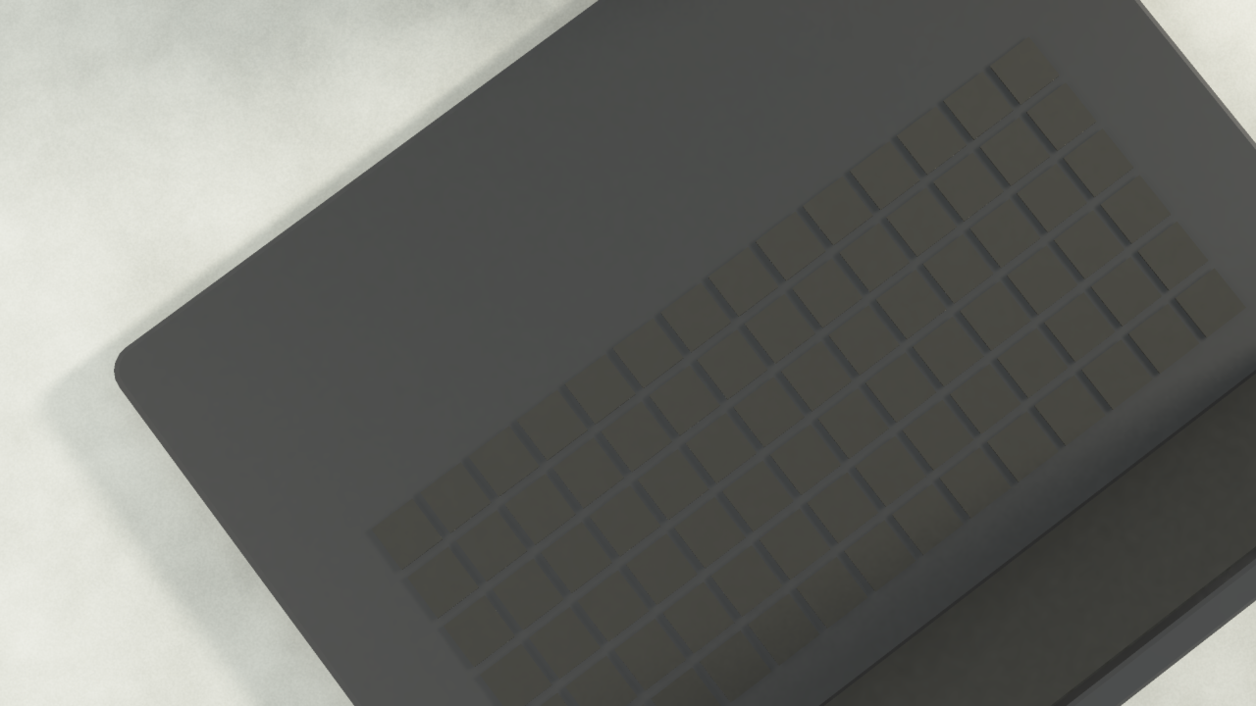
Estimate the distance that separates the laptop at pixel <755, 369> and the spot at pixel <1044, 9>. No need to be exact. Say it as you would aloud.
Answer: Six inches.
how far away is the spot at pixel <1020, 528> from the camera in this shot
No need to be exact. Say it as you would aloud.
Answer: Thirty-four inches.
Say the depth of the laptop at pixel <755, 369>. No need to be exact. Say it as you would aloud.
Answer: Thirty-four inches.
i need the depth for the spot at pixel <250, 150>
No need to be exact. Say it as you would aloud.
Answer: Thirty-five inches.
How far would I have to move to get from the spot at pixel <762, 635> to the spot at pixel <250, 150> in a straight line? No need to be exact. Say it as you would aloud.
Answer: Nine inches.
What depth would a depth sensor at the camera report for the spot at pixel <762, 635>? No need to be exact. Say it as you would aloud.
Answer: Thirty-three inches.
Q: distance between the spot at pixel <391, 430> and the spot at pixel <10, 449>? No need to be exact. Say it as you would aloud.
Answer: Five inches.
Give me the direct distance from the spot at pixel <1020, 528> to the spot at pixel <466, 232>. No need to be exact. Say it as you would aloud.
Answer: Eight inches.
